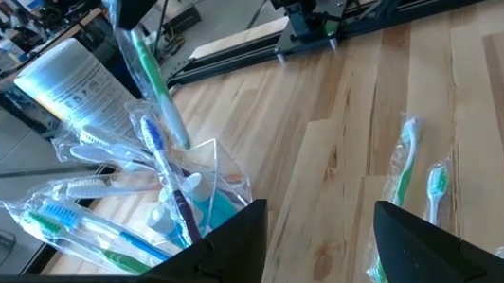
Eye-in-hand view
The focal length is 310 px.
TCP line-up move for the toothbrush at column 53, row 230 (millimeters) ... left: 192, down: 70
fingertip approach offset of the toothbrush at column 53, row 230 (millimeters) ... 103
